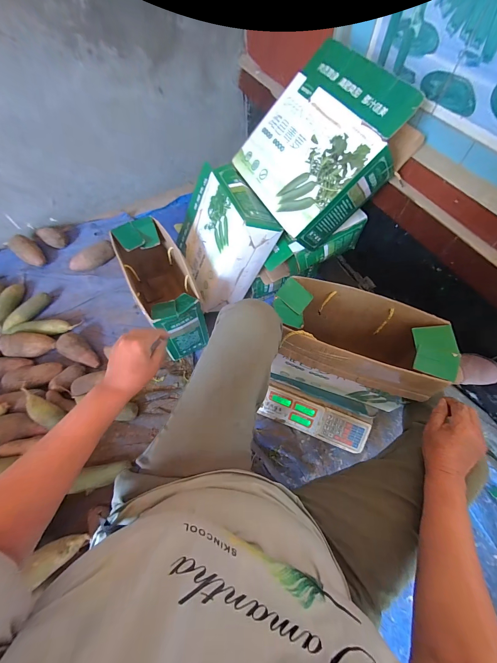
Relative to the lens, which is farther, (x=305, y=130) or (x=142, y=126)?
(x=142, y=126)

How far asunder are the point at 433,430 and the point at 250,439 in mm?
291

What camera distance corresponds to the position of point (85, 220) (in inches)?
44.54

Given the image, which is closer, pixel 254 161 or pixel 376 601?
pixel 376 601

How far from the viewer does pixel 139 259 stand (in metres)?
0.91

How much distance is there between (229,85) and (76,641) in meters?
1.39

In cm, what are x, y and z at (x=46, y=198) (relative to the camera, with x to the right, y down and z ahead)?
(-76.6, -50.4, 101.8)

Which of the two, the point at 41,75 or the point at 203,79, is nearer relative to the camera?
the point at 41,75

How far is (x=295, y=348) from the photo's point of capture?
1.911ft

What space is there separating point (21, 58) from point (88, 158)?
28.4cm

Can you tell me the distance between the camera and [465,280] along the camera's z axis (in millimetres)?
640

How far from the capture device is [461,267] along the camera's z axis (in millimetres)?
627

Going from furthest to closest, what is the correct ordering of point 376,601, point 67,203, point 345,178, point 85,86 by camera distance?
point 67,203
point 85,86
point 345,178
point 376,601

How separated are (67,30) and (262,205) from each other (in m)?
0.70

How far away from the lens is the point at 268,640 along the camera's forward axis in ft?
0.60

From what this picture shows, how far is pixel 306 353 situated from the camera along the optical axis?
57.5 cm

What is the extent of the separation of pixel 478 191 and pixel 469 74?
214 mm

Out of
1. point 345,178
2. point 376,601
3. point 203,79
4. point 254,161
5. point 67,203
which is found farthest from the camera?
point 67,203

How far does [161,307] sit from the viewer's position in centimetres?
71.5

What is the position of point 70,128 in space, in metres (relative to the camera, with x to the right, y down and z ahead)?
(-0.591, -0.672, 0.889)

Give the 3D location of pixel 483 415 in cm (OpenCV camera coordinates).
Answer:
(68.1, 24.4, 77.7)

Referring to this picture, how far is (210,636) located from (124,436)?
28.00 inches

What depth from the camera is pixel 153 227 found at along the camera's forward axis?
2.650ft
